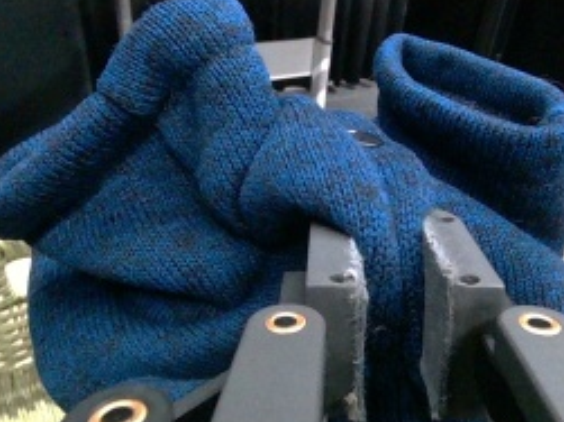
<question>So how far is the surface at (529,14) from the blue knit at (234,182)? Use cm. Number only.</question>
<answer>177.0</answer>
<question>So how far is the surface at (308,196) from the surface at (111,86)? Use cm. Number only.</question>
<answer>5.2</answer>
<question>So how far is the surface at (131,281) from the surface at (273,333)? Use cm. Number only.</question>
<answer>5.1</answer>
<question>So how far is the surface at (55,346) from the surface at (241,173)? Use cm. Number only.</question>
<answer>6.3</answer>
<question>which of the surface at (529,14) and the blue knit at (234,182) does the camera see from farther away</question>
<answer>surface at (529,14)</answer>
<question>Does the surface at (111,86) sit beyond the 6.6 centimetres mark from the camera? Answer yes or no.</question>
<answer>Yes.</answer>
